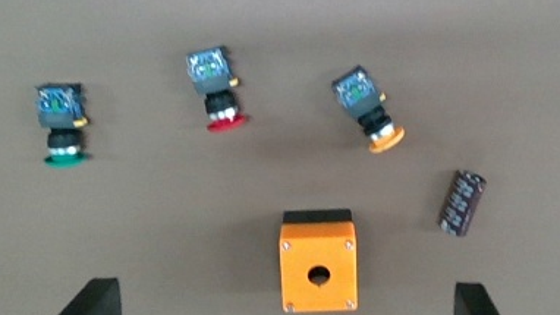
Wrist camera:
1. What's the grasp width for the orange box at pixel (x=318, y=238) (centimeters)? Round it.
7 cm
